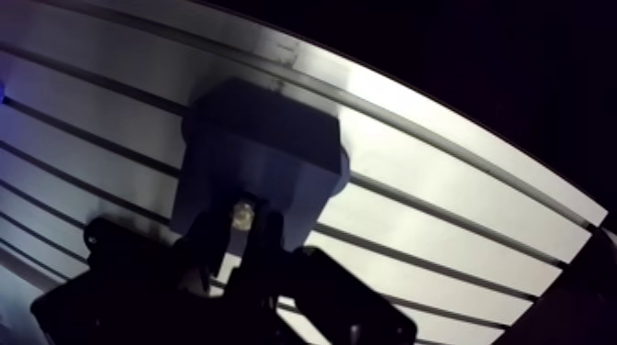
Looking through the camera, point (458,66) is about 909 mm away.
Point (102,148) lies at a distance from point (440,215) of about 276 mm.
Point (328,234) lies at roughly 276 mm from the camera.
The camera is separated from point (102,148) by 247 mm.
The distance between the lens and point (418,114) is 223 mm.
